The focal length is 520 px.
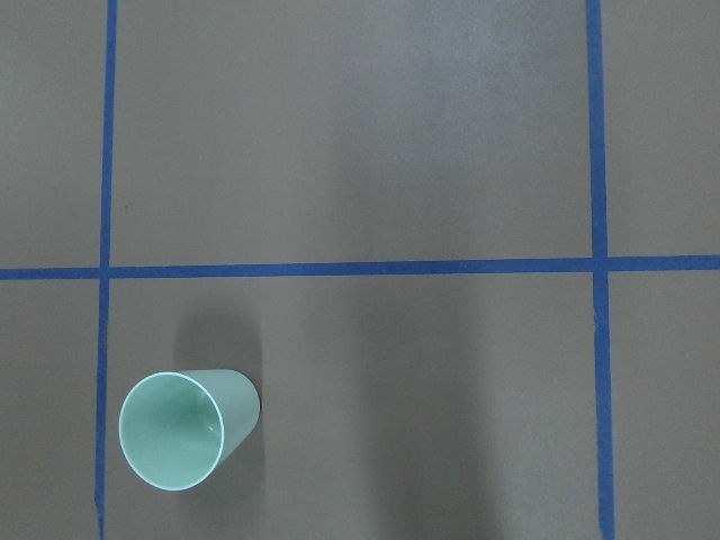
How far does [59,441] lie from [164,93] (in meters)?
0.32

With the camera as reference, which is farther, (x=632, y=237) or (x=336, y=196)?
(x=336, y=196)

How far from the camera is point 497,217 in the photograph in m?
0.39

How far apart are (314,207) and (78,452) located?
0.985ft

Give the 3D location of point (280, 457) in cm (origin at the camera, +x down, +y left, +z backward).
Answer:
(15.1, 6.3, -41.4)

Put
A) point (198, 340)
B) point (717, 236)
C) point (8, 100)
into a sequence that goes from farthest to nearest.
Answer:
point (8, 100)
point (198, 340)
point (717, 236)

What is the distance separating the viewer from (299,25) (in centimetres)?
42.6

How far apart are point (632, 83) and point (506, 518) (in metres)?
0.32

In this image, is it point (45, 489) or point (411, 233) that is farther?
point (45, 489)

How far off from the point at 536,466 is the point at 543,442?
1.8 cm

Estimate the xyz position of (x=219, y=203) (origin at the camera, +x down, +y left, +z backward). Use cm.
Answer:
(-5.5, 11.8, -43.5)

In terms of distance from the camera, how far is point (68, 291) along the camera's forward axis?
46.3 cm

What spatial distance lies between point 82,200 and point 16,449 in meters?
0.23

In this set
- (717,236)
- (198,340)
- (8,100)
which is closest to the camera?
(717,236)

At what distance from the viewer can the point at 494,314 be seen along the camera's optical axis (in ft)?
1.26

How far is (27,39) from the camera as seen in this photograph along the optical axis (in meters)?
0.48

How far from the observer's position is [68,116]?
472 millimetres

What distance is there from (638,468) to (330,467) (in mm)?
221

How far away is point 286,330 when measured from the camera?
418mm

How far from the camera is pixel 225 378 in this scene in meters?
0.39

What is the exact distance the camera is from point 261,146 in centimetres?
42.9

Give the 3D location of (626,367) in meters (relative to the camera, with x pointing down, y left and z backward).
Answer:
(0.069, -0.186, -0.363)

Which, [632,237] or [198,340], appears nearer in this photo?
[632,237]
